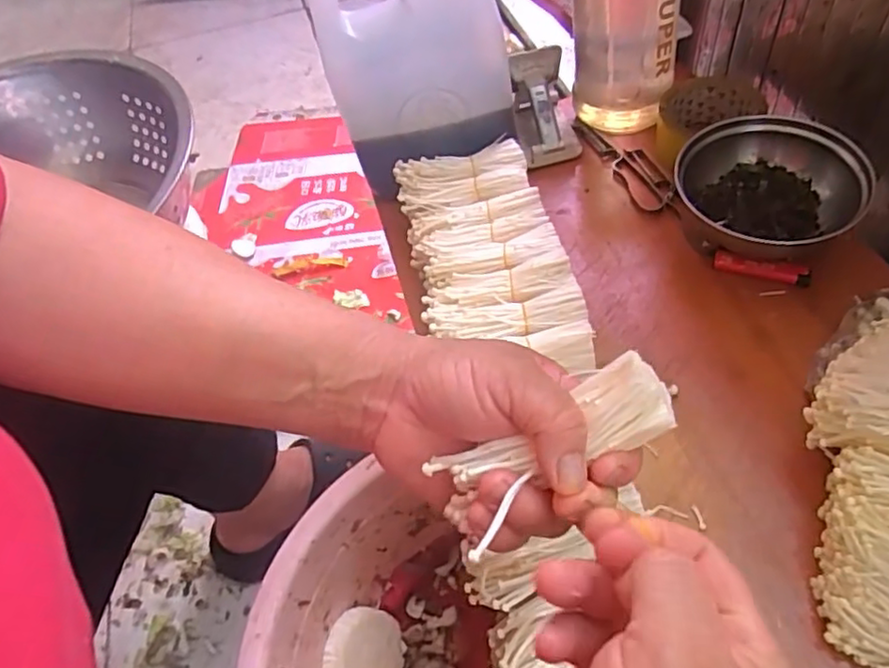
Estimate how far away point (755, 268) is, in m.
0.531
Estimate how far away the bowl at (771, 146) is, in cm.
55.7
